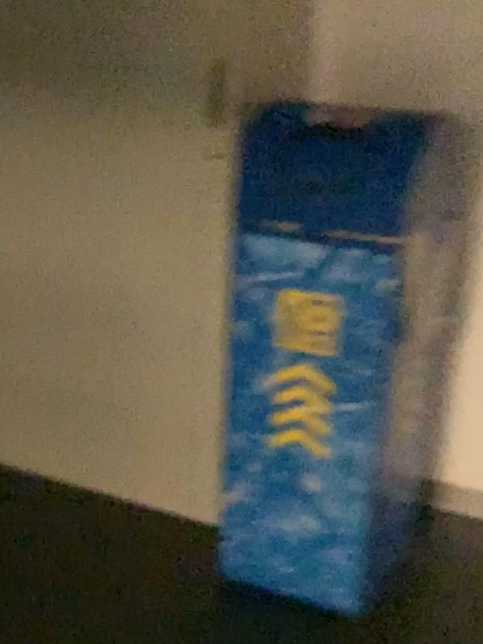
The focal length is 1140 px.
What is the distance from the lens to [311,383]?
7.98 ft

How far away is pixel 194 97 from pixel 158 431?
0.85 m

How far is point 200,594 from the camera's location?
262 cm

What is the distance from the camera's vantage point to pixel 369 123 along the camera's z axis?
233 cm

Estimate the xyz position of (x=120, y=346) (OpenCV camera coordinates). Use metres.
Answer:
(-0.31, 0.06, 2.92)

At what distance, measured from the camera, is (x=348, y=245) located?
2.33 m

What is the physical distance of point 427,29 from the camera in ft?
9.13

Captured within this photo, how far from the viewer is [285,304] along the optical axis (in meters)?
2.41

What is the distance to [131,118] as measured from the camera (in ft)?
8.94

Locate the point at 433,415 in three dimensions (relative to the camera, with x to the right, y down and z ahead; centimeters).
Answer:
(46, 23, 278)

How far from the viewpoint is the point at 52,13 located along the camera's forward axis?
8.97ft

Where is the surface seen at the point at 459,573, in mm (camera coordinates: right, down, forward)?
(528, 610, 2762)

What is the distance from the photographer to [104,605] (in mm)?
2538
